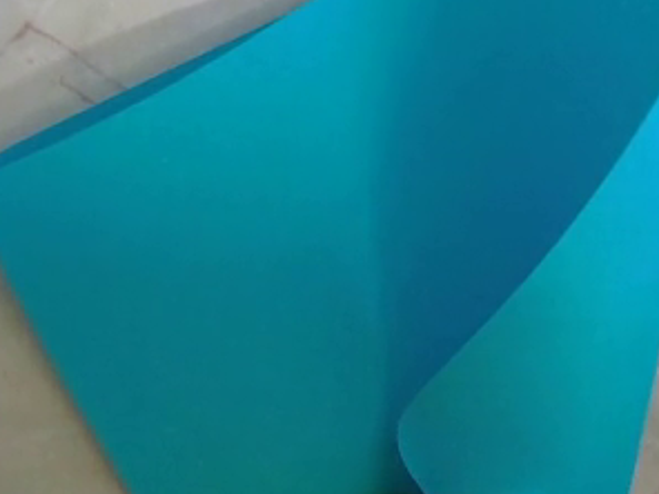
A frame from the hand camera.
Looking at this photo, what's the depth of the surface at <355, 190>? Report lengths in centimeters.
8.1
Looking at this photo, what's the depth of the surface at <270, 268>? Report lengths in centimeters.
7.8
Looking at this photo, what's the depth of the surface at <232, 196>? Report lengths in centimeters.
7.5
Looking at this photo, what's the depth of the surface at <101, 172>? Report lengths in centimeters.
6.8
